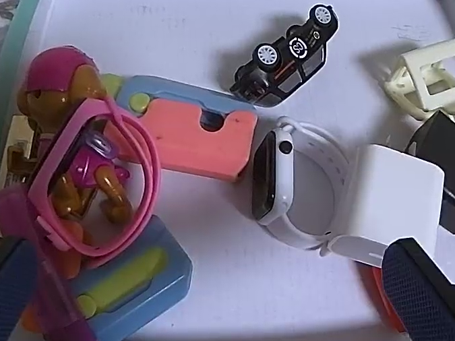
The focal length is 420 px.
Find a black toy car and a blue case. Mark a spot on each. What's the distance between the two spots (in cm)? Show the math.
Black toy car: pixel (287, 54), depth ≈ 20.1 cm
Blue case: pixel (132, 290), depth ≈ 16.1 cm
Difference across the image ≈ 12.5 cm
Depth difference = 20.1 - 16.1 = 4.0 cm
Distance = sqrt(difference across the image^2 + depth difference^2) = sqrt(12.5^2 + 4.0^2) = 13.1 cm
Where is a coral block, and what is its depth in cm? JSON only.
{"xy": [199, 135], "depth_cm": 19.1}
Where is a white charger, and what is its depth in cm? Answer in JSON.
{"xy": [398, 189], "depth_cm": 14.9}
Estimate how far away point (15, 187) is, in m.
0.168
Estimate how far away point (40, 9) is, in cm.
24.6
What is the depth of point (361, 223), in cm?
14.4
